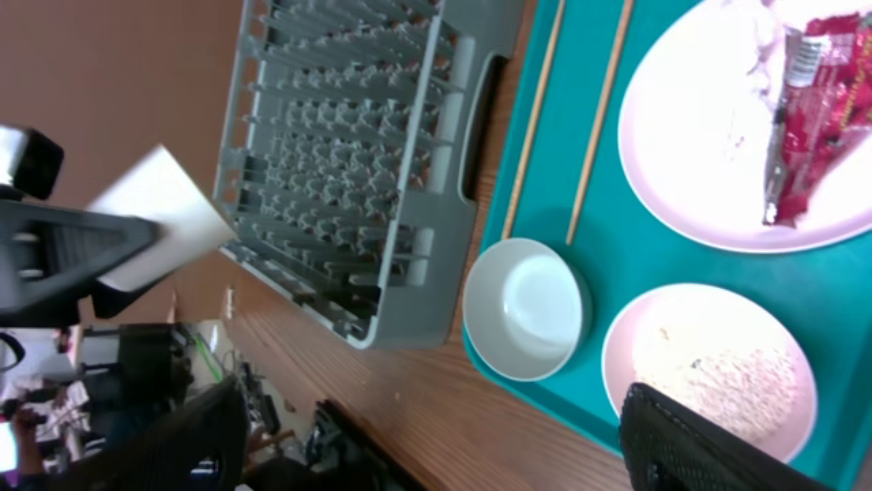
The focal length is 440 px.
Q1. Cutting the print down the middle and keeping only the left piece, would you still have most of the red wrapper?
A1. No

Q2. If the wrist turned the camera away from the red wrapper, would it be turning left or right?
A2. Left

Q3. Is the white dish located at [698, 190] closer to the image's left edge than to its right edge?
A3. No

